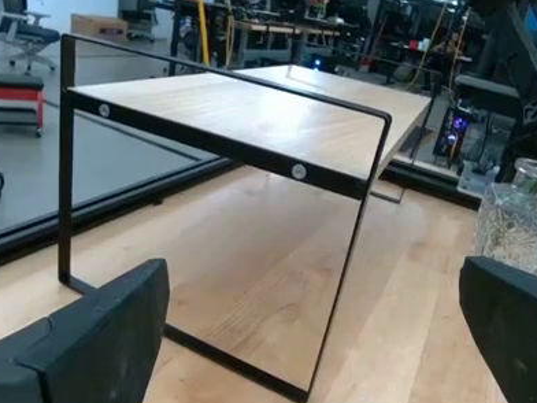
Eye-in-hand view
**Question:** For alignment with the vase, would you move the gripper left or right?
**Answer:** Right.

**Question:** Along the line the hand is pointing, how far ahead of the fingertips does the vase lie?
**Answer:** Approximately 250 mm.

